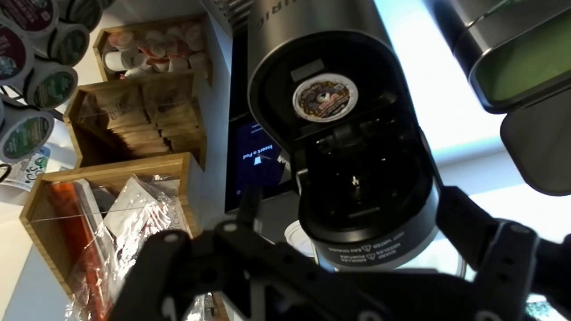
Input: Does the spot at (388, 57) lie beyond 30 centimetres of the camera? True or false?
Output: false
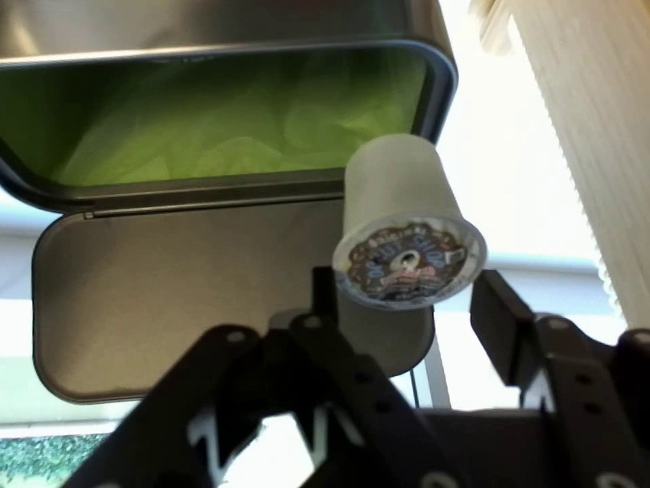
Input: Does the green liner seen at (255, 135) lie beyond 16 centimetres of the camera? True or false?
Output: true
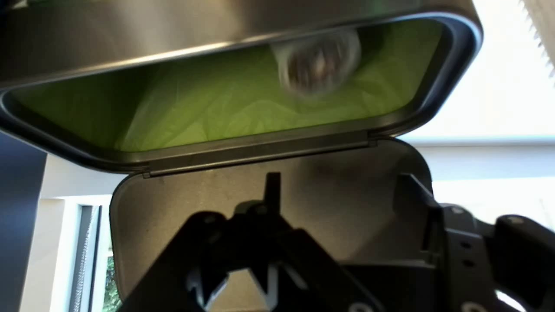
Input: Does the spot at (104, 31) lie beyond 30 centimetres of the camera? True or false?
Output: false
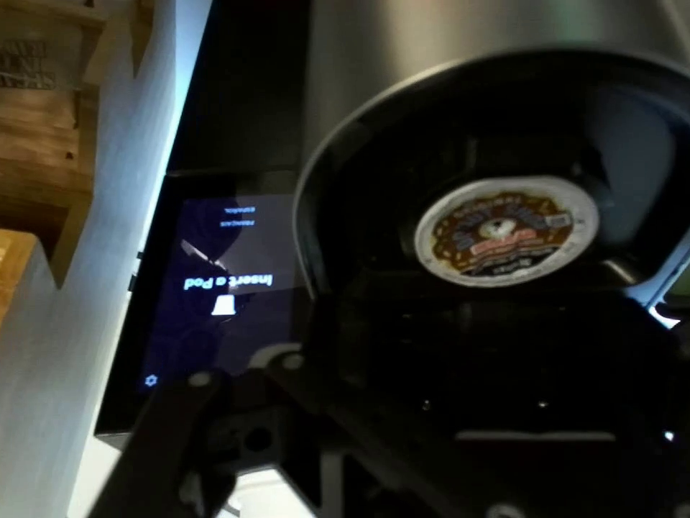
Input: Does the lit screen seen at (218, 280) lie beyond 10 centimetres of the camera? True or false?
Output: true
